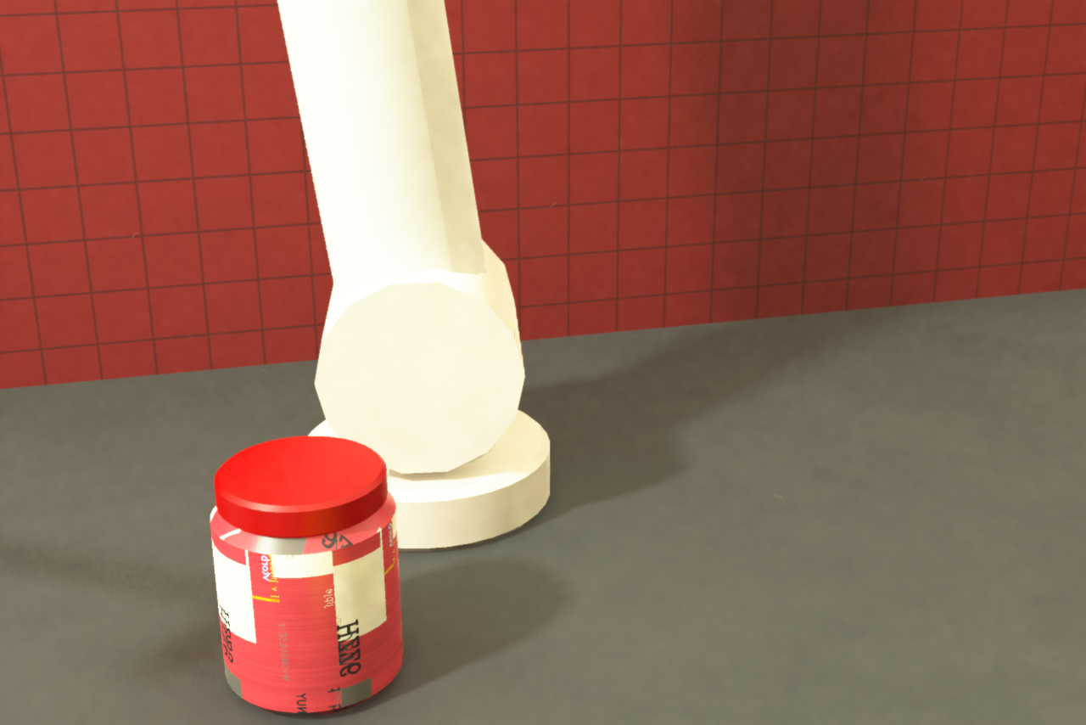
Relative to the camera, is pixel column 646, row 278 farther off than the jar at column 307, row 575? Write 1 for yes and 0 for no. -> 1
Relative to the camera, is pixel column 393, row 266 farther off than pixel column 289, row 272? Write 1 for yes and 0 for no. -> 0
Relative to the camera, is pixel column 371, row 643 farther off than pixel column 389, row 390? Write 1 for yes and 0 for no. -> 0
